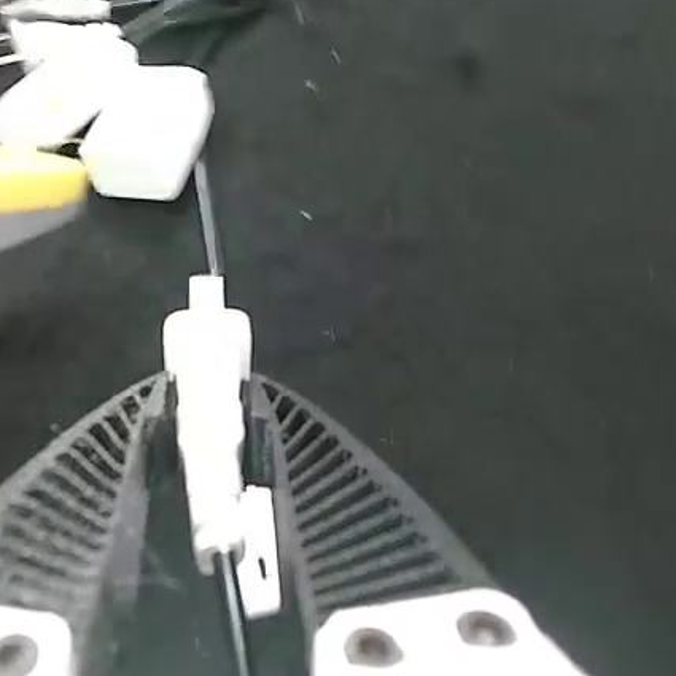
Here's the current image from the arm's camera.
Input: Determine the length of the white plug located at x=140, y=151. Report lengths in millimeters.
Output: approximately 52 millimeters
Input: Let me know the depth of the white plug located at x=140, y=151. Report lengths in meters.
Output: approximately 0.231 meters
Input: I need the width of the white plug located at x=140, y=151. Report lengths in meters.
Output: approximately 0.035 meters
